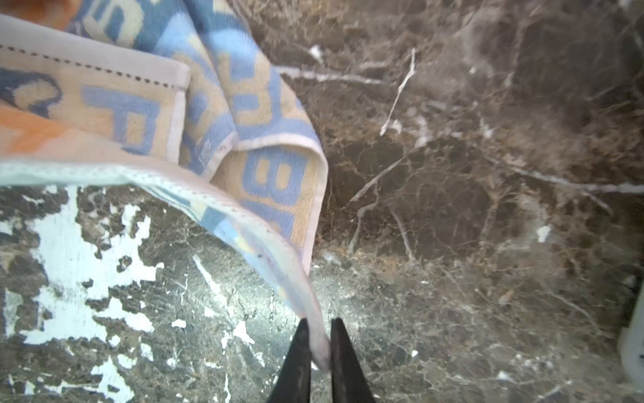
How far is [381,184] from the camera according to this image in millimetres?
156

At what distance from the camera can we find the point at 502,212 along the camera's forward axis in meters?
0.154

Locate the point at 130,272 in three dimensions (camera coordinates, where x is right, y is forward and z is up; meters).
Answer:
(-0.143, 0.169, -0.050)

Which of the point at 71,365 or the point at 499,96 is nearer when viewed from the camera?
the point at 499,96

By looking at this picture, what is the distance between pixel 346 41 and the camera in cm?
14.9

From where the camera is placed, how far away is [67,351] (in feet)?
0.578

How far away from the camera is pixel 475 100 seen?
0.490 ft

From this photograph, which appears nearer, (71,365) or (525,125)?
(525,125)

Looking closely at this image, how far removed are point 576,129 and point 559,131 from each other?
0.033 ft

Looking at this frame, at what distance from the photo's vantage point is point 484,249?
157mm

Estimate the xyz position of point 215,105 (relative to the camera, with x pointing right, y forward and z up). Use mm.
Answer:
(-62, 133, 53)

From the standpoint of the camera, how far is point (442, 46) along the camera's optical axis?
14.7 cm

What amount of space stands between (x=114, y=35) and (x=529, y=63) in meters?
0.253

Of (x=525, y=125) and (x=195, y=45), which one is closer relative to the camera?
(x=195, y=45)

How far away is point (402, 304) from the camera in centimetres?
16.3

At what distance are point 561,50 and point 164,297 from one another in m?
0.316
